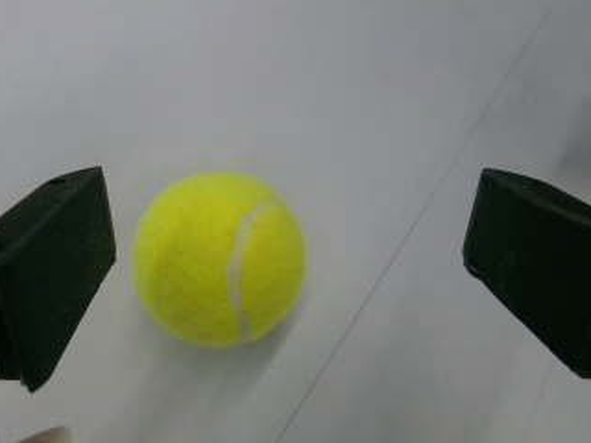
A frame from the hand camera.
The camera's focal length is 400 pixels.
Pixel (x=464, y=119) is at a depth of 26.8 centimeters.
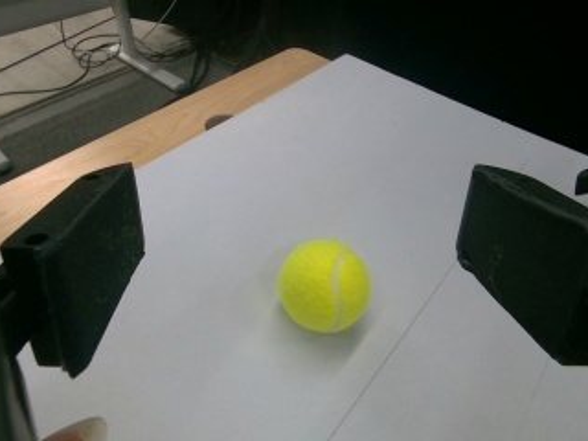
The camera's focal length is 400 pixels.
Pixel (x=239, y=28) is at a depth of 173.6 centimeters.
